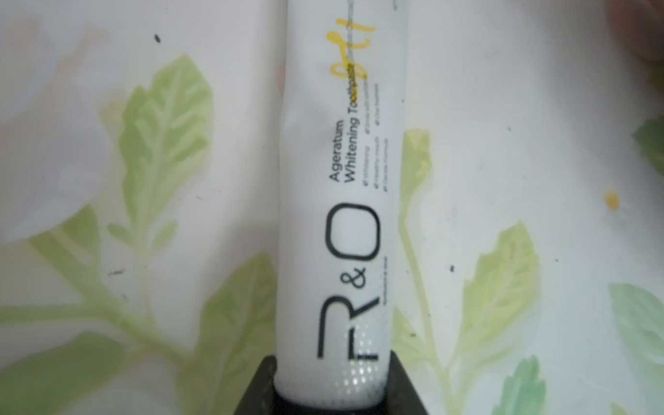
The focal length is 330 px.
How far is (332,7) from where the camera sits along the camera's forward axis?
10.8 cm

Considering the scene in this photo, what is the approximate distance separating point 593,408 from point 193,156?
173 millimetres

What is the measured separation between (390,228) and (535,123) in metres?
0.089

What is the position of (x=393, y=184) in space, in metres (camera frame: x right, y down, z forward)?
(0.017, -0.006, 0.092)

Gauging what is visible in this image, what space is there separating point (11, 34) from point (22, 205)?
5.1 centimetres

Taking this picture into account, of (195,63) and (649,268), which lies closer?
(195,63)

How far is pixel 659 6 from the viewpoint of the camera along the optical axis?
130 millimetres

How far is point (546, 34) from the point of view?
13.5cm

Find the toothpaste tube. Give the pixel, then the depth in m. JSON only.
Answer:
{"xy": [340, 159], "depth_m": 0.087}

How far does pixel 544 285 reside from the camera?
128mm

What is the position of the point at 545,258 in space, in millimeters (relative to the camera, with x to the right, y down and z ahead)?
(84, 19, 129)

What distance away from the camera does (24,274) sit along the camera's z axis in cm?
9.6

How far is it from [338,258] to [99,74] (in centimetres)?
9.5

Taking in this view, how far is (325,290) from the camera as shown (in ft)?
0.264

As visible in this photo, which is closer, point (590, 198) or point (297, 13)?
point (297, 13)

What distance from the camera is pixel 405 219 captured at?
11.9 cm

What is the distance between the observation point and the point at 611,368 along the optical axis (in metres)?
0.132
